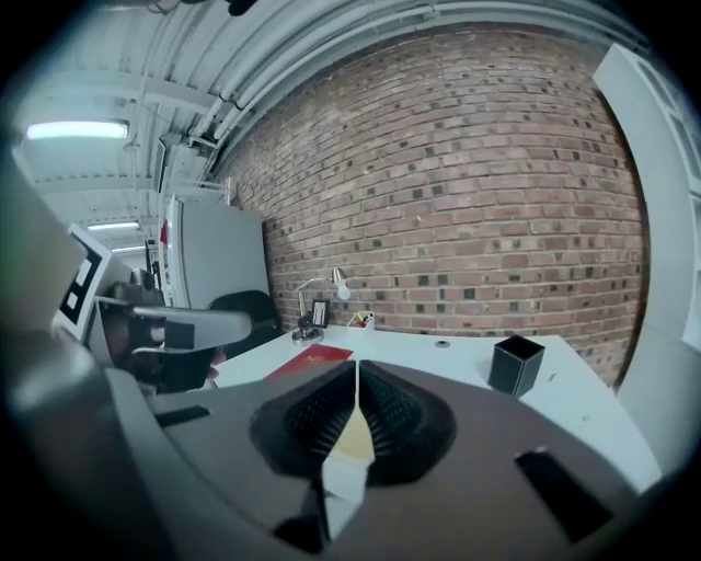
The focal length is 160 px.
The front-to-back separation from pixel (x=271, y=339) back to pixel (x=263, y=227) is 150 millimetres.
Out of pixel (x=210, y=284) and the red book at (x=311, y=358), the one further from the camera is pixel (x=210, y=284).
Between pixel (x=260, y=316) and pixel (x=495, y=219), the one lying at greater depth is pixel (x=260, y=316).
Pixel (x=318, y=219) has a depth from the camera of 831 millimetres.
